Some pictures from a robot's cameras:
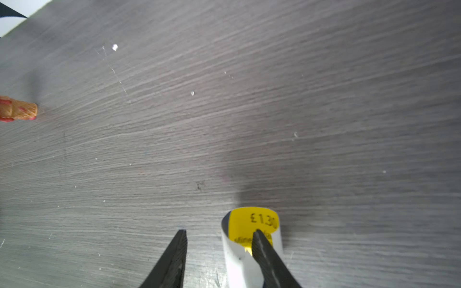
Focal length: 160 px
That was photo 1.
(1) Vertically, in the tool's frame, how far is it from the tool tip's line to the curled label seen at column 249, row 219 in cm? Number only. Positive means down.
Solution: -0.6
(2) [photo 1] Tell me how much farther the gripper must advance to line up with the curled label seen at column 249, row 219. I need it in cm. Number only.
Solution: 0.7
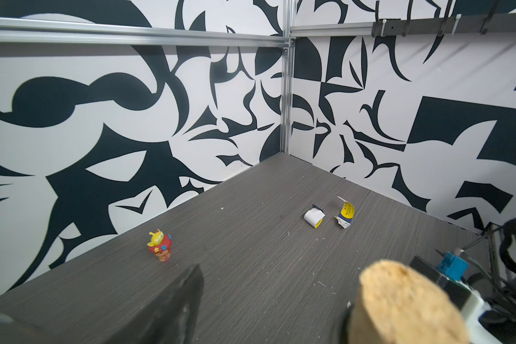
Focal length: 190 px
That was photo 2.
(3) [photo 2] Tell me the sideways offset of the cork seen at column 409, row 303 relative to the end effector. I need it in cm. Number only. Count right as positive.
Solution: 4.7
